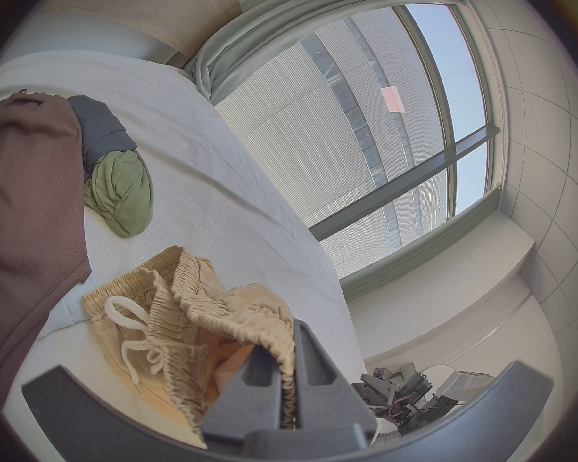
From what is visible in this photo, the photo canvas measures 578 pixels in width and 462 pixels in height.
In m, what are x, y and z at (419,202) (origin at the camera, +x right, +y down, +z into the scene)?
(1.349, -0.304, 1.441)

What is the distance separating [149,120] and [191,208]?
26.2 centimetres

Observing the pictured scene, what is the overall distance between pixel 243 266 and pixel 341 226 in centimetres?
124.1

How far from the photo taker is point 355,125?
1.085 metres

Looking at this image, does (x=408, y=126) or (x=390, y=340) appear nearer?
(x=408, y=126)

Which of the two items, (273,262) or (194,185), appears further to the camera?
(273,262)

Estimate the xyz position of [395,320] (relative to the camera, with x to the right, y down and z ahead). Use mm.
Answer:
(1240, 1018, 1571)

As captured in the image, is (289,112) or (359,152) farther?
(359,152)

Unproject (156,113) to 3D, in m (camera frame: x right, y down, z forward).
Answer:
(-0.351, -0.321, 0.312)

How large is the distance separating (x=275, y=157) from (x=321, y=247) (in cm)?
86.5

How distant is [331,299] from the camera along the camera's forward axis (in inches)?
34.88

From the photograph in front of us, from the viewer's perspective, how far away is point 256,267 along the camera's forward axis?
0.412 metres

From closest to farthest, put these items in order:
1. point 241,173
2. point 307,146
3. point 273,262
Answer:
point 273,262 < point 241,173 < point 307,146

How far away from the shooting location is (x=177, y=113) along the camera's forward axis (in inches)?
16.10

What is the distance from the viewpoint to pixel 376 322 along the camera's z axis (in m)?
1.688

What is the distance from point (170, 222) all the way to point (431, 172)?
185.0 cm

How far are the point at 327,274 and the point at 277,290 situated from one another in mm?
747

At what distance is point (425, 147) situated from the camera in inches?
46.64

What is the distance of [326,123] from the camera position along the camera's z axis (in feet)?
3.494

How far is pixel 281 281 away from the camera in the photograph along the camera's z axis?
49.5 cm

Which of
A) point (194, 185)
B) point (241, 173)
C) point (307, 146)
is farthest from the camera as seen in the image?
point (307, 146)

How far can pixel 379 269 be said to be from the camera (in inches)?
67.48

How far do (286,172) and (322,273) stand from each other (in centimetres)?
79.4
